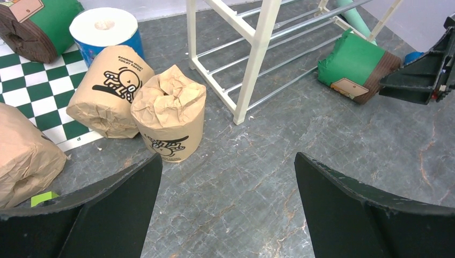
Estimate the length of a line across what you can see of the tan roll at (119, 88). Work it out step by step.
Real size ≈ 14.3 cm
Endpoints: (95, 131), (139, 56)
Size in pixels = sqrt((139 - 95)^2 + (131 - 56)^2) = 87 px
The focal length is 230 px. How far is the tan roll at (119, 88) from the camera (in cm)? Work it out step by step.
Depth = focal length * real size / size in pixels = 230 * 14.3 / 87 = 37.8 cm
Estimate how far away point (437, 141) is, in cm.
50.4
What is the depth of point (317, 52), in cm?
61.5
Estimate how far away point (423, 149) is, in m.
0.488
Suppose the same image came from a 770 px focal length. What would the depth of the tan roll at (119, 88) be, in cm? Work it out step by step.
Depth = focal length * real size / size in pixels = 770 * 14.3 / 87 = 126.6 cm
